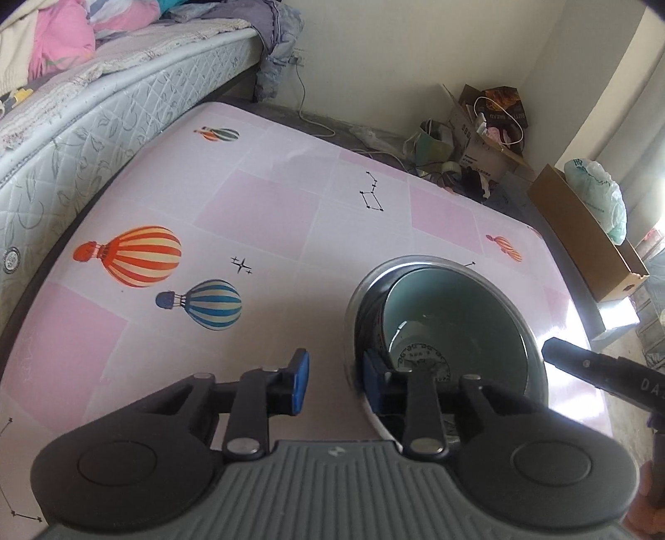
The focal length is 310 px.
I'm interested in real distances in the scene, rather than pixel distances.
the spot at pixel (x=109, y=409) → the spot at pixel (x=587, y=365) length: 0.300 metres.
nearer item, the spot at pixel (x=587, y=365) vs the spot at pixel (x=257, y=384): The spot at pixel (x=257, y=384).
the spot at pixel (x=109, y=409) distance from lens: 0.141 metres.
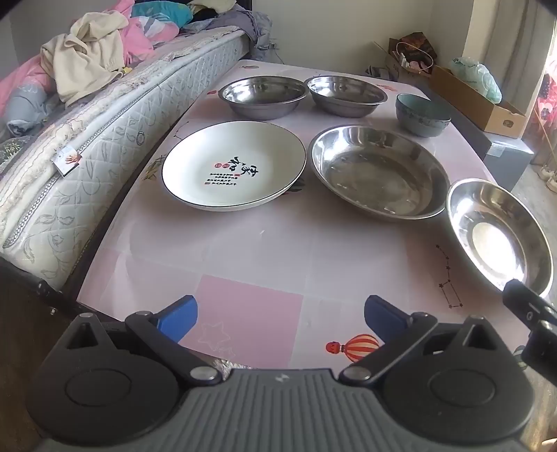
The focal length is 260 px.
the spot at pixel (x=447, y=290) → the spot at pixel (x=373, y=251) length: 0.096 metres.
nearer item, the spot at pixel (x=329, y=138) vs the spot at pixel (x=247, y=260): The spot at pixel (x=247, y=260).
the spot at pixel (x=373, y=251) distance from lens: 0.263 metres.
